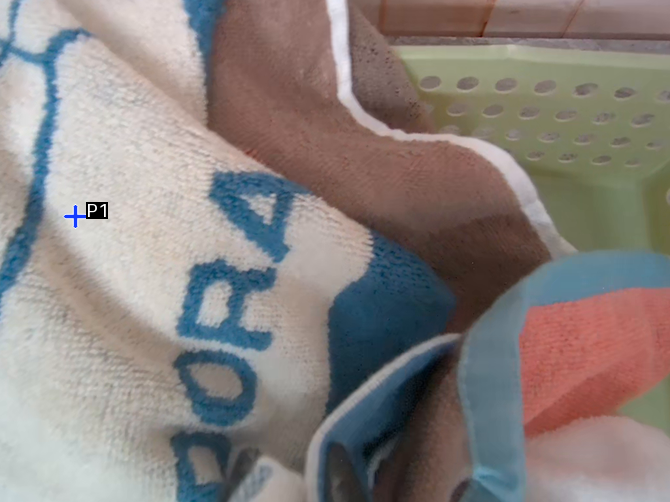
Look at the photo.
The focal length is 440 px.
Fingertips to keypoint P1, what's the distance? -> The gap between the jaw tips and keypoint P1 is about 3.1 inches.
